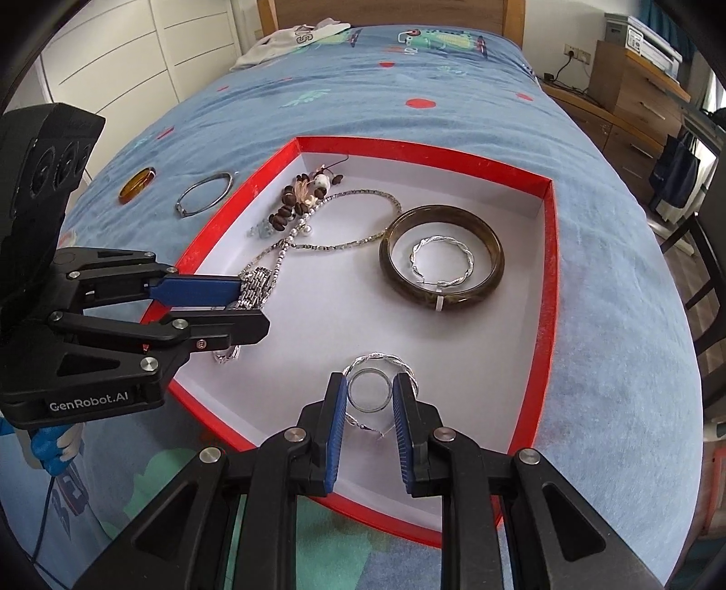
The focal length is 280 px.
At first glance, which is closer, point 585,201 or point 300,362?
point 300,362

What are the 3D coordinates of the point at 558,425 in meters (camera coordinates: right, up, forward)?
(0.092, -0.056, 0.104)

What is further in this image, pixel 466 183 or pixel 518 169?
pixel 466 183

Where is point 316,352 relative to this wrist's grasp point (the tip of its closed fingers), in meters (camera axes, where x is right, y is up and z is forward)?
(-0.029, 0.014, 0.014)

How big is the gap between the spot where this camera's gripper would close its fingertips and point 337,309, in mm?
48

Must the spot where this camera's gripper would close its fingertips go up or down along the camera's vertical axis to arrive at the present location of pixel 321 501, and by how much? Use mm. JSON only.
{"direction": "down", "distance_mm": 28}

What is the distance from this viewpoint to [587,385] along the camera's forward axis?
0.364ft

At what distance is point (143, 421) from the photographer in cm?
12.5

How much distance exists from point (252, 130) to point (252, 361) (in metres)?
0.330

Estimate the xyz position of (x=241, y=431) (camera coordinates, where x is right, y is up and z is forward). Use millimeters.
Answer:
(-64, -61, 121)

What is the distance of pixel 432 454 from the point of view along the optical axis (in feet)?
0.240

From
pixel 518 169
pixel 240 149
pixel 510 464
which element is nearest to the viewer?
pixel 510 464

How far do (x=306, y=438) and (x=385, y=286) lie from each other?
101mm

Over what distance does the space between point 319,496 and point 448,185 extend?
0.647 ft

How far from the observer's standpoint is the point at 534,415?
3.27 inches

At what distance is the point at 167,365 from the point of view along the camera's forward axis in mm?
80

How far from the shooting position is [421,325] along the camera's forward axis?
5.66 inches

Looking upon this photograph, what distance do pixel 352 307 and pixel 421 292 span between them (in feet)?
0.126

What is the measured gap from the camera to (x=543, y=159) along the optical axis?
219mm

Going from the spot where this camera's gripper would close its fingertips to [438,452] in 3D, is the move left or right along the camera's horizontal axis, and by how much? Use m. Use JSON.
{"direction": "right", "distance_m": 0.019}

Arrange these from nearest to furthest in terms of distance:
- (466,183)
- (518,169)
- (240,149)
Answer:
(518,169) → (466,183) → (240,149)

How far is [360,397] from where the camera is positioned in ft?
0.421

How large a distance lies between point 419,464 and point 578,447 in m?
0.095

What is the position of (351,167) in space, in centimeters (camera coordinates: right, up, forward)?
(-1.4, 11.4, 20.3)

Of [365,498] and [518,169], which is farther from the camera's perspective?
[518,169]

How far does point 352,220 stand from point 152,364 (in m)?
0.154

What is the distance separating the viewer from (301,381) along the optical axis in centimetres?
13.6
